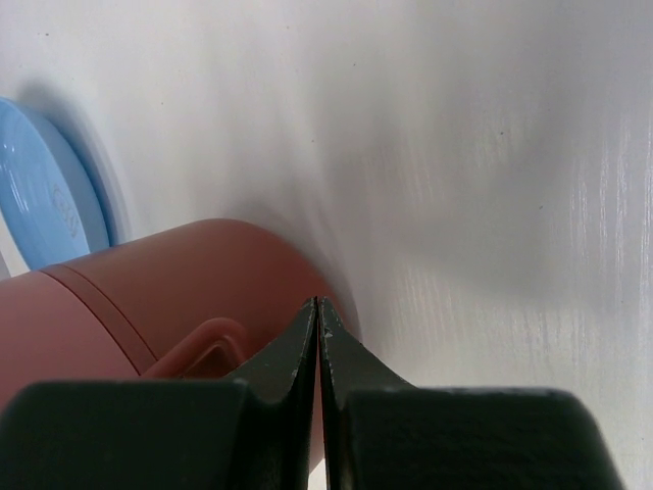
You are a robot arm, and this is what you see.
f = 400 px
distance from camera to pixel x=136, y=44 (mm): 227
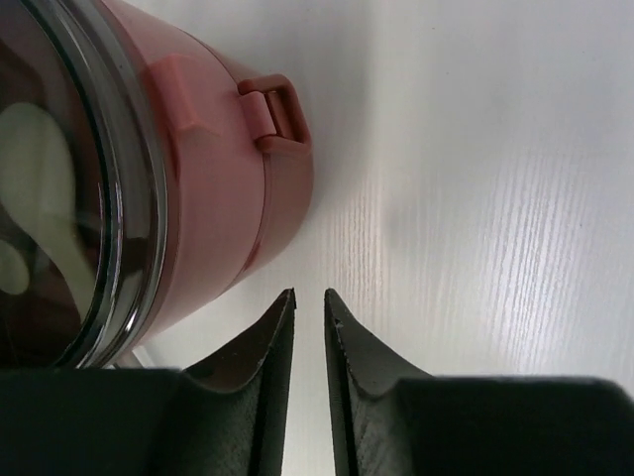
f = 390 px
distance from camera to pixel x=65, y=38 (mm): 92
